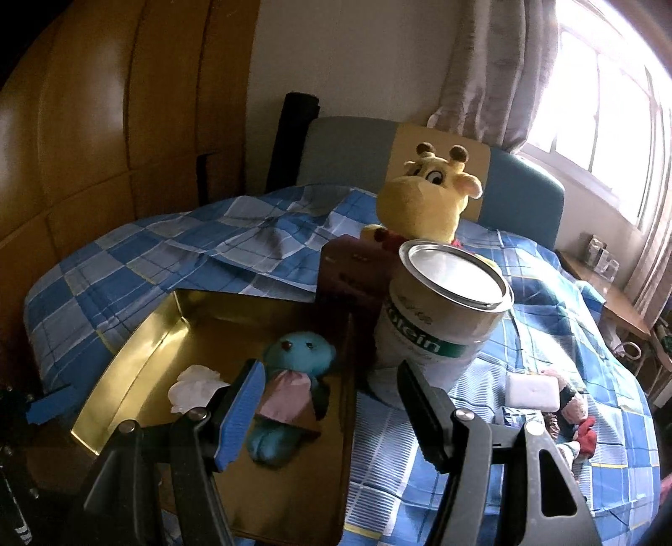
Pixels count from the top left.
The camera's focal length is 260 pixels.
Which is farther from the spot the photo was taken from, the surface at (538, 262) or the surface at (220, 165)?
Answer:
surface at (220, 165)
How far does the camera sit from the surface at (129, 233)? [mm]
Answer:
613
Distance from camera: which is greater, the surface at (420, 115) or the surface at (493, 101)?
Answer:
surface at (420, 115)
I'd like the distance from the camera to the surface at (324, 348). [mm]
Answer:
271
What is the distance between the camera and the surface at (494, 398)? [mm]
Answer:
296
